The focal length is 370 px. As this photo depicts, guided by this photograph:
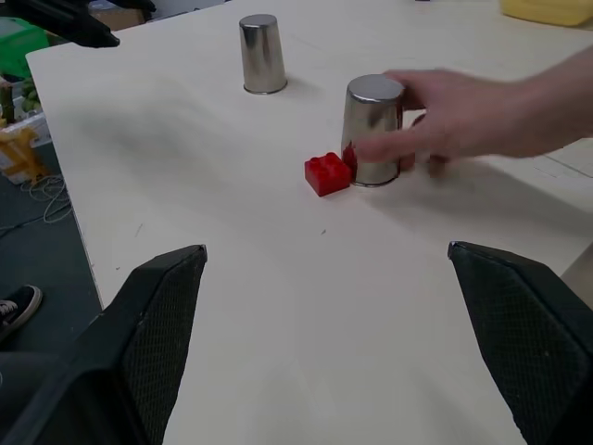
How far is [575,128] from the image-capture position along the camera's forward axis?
20.9cm

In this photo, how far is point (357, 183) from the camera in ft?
1.045

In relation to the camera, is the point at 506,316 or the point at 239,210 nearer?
the point at 506,316

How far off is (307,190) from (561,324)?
26.2 centimetres

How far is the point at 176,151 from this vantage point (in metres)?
0.375

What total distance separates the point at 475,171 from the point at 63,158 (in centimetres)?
41.0

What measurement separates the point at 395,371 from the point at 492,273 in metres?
0.139

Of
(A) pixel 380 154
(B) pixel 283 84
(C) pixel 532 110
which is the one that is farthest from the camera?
(B) pixel 283 84

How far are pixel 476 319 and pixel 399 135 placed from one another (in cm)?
19.4

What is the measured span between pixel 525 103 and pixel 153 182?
29.8 centimetres

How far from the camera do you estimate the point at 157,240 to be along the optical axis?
0.288 m

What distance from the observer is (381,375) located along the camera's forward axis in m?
0.201

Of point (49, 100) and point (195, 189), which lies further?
point (49, 100)

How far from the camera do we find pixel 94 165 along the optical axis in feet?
1.212

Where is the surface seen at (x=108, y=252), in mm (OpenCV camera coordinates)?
(-142, 24, 283)

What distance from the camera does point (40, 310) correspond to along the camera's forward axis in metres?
1.230

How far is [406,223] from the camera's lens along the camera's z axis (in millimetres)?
284

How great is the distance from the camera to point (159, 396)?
0.069m

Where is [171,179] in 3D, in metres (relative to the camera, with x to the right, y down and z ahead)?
(-0.112, -0.040, 0.342)

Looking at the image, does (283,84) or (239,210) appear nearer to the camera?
(239,210)

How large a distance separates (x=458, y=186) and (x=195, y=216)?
22.2 cm

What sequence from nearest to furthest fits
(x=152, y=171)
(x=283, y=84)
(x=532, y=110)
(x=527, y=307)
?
(x=527, y=307), (x=532, y=110), (x=152, y=171), (x=283, y=84)

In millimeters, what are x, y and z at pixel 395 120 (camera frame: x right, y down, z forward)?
(82, -81, 290)
